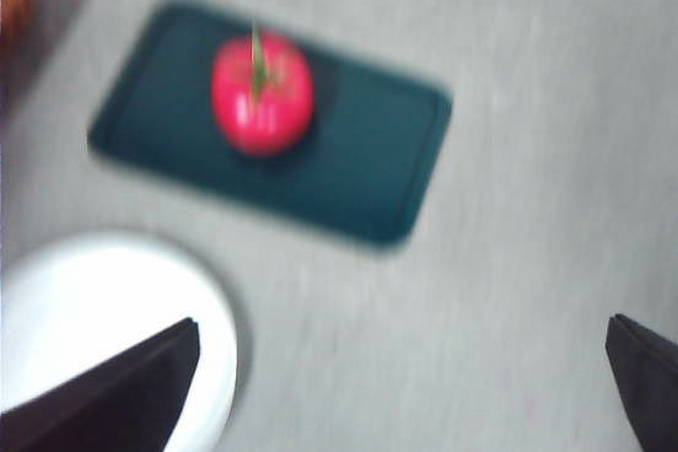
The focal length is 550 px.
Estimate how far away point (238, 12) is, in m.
0.488
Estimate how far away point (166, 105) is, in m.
0.455
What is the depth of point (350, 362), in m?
0.425
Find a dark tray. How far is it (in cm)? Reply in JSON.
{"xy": [356, 175], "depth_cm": 46.0}
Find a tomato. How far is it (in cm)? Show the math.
Pixel: (263, 89)
Edge pixels: (211, 93), (312, 93)
Size in the image = 312 - 211 = 101 px
Real size ≈ 7.2 cm
Depth = focal length * real size / size in the image = 550 * 7.2 / 101 = 39.2 cm
